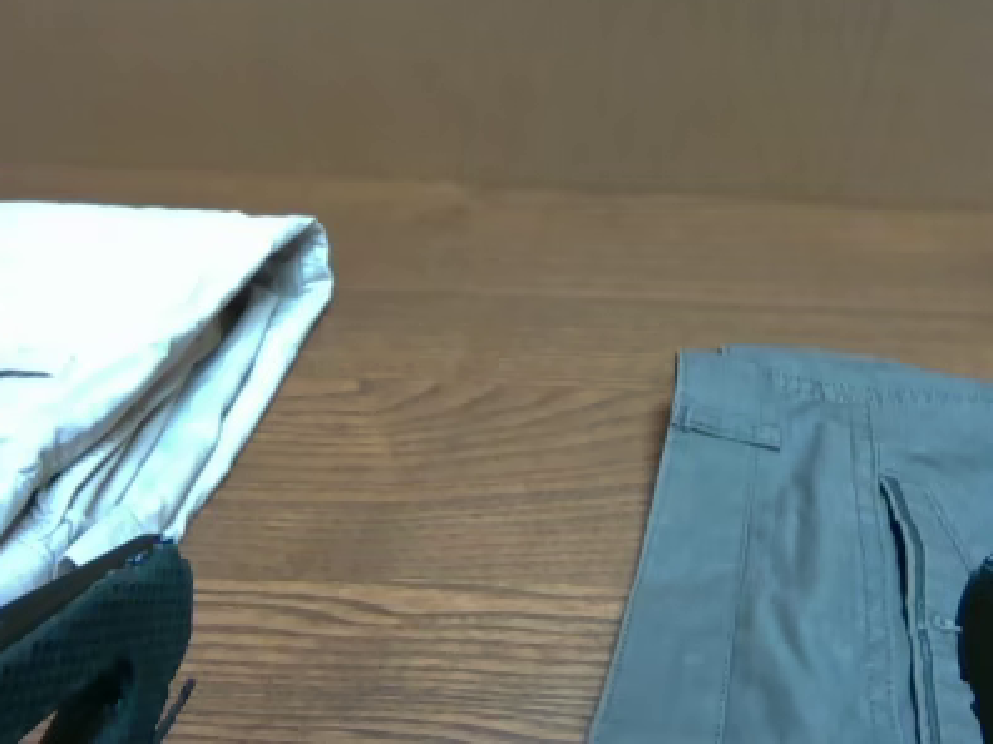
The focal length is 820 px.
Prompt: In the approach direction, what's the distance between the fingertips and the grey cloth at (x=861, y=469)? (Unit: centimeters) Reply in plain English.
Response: Something like 21.5 cm.

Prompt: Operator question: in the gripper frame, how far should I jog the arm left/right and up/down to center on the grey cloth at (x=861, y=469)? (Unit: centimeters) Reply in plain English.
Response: You'd move 12.1 cm to the right and 15.2 cm down.

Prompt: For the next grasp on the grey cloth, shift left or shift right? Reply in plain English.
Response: I'm going with right.

